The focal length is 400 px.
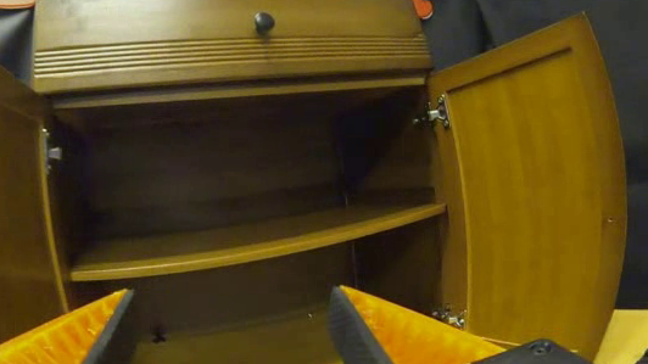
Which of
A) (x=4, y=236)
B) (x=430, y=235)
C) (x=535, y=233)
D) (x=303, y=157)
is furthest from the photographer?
(x=303, y=157)

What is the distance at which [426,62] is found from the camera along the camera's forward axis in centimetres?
56.3

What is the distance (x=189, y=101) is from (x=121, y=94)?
0.080 m

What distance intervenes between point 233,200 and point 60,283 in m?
0.455

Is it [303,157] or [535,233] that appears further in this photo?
[303,157]

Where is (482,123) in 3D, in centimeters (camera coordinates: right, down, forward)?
(22.2, -8.0, 50.3)

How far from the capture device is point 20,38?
557mm

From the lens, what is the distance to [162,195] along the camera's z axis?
27.88 inches

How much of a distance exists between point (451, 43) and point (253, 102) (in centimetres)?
86.1

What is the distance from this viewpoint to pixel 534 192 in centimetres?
45.4

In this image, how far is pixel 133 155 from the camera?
67.3cm

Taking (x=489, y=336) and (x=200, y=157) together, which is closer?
(x=489, y=336)

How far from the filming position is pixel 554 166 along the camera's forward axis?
1.377 ft

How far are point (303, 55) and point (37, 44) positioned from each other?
0.328 m

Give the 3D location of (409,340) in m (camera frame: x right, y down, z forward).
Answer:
(0.030, 0.058, 0.115)

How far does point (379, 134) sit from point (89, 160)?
0.552 meters

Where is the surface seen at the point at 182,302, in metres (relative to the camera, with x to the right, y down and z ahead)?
(-0.286, 0.308, 0.773)

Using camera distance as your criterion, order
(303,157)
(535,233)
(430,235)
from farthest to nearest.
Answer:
(303,157), (430,235), (535,233)

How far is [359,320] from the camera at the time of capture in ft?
0.420

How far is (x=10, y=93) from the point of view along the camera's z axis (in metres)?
0.243

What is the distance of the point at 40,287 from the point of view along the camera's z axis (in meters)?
0.283

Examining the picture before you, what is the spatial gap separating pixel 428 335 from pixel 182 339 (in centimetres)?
81.5

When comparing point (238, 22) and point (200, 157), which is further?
point (200, 157)
